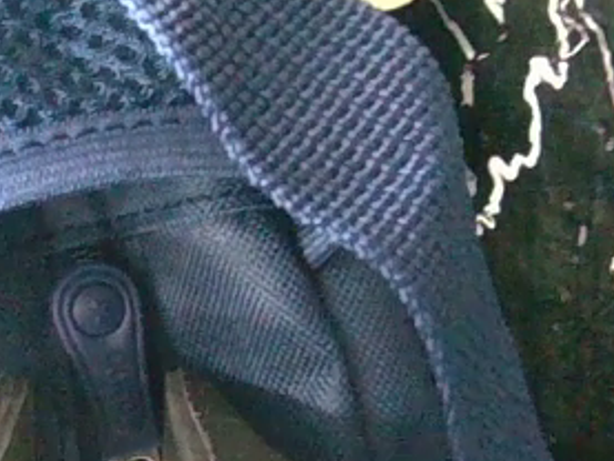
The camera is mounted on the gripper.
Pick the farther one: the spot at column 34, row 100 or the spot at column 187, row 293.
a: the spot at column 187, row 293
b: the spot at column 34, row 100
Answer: a
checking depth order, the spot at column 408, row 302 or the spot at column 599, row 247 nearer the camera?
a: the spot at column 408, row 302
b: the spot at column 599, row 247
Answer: a
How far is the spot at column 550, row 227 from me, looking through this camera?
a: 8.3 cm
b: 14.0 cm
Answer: b
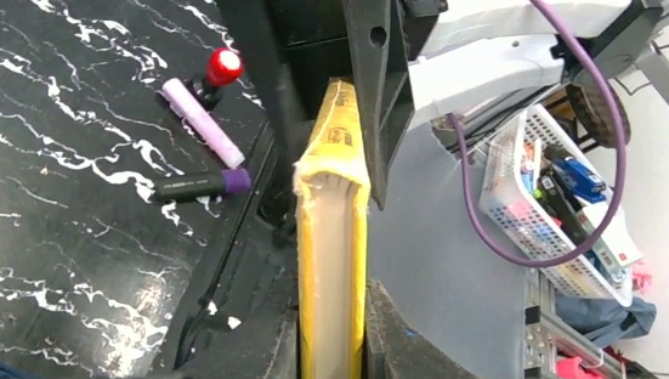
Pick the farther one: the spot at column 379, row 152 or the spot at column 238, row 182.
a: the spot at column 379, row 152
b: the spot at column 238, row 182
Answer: b
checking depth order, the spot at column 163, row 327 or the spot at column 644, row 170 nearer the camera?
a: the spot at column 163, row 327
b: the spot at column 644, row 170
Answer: a
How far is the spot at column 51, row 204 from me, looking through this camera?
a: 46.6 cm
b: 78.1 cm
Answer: a
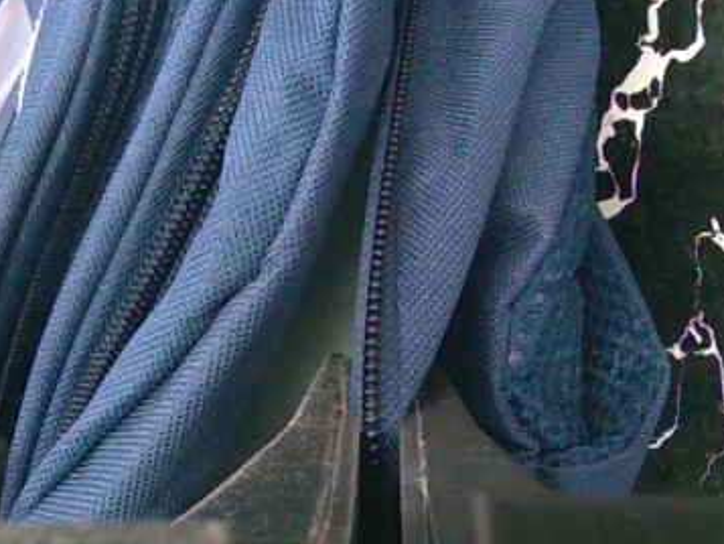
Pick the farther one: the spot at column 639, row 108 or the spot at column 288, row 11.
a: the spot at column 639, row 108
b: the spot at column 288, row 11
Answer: a
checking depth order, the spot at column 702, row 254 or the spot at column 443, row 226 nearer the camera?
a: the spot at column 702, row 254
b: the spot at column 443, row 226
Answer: b
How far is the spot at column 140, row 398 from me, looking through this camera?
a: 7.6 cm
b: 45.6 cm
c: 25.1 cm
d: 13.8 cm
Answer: d
